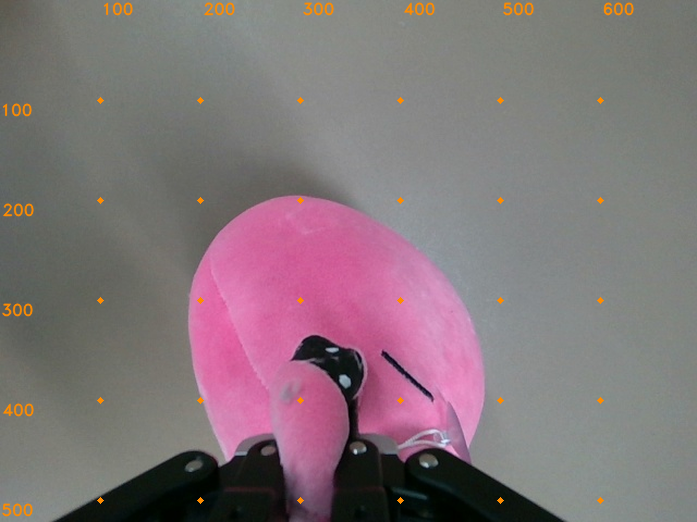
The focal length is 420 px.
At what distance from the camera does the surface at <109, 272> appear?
35 centimeters
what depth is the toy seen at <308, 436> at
13 centimeters
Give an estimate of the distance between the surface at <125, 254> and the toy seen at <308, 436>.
29 centimeters
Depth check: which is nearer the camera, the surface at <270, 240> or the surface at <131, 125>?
The surface at <270, 240>
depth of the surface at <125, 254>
35 centimeters
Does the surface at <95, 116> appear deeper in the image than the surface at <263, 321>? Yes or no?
Yes
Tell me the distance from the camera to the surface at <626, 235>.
35 centimeters
